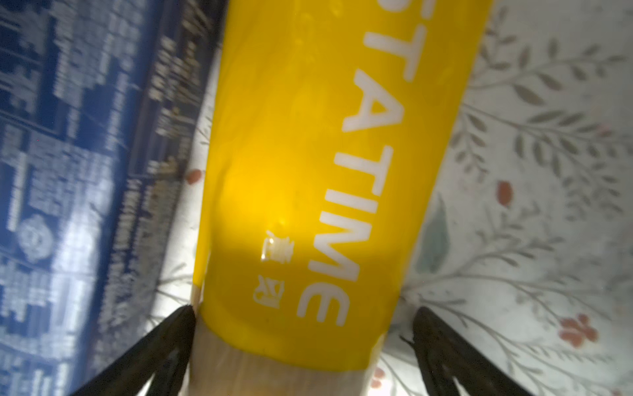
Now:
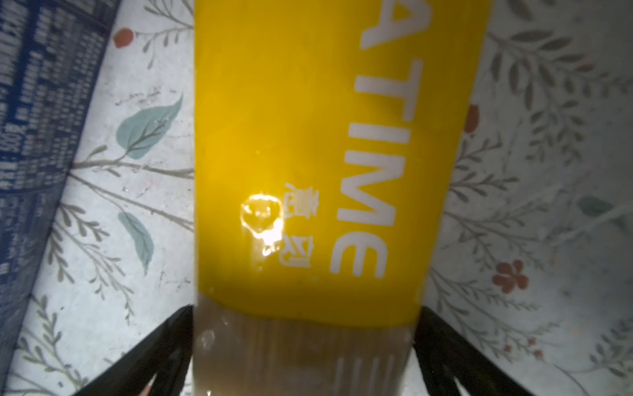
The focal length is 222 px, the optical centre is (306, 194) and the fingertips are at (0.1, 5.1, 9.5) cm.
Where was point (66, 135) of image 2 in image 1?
[155, 263]
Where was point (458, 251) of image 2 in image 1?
[518, 312]
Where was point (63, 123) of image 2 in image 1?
[154, 256]
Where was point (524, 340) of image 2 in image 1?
[608, 393]
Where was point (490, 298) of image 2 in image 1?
[562, 354]
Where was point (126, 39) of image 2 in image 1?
[195, 177]
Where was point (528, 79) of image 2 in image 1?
[552, 151]
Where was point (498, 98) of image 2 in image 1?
[527, 172]
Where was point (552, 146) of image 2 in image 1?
[590, 205]
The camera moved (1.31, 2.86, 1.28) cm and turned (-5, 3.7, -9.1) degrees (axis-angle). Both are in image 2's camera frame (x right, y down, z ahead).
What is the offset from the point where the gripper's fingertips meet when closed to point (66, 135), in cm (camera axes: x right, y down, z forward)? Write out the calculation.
Match in image 1: (155, 263)
Lens distortion: small, but non-square pixels can throw off triangulation
Estimated depth ≈ 8.1 cm
Right of the camera ≈ -8.9 cm
Down from the camera ≈ -2.0 cm
From the fingertips = (right, down, depth) - fingertips = (-8.9, -2.0, 8.1) - (0.1, 5.1, 9.5) = (-9.0, -7.1, -1.4) cm
Is that point where the fingertips would close? no
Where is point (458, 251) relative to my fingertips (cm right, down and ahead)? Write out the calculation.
Match in image 1: (518, 312)
Lens distortion: small
Corrected for the turn = (518, 312) rotated by (5, -3.7, 9.1) degrees = (466, 310)
Disparity in y = 310 - 251 = 59 px
Pixels from centre = 310 - 194 = 116 px
Depth = (focal length · move down - pixels from centre · move ahead) / disparity = (222 · 2.86 - 116 · 1.28) / 59 = (634.92 - 148.48) / 59 = 486.44 / 59 = 8.2 cm
Right of the camera = (x - centre x) · depth / focal length = (458 - 306) · 8.2 / 222 = 5.6 cm
Down from the camera = (y - centre y) · depth / focal length = (251 - 194) · 8.2 / 222 = 2.1 cm
From the fingertips = (right, down, depth) - fingertips = (5.6, 2.1, 8.2) - (0.1, 5.1, 9.5) = (5.5, -3.0, -1.3) cm
Is that point where the fingertips would close? no
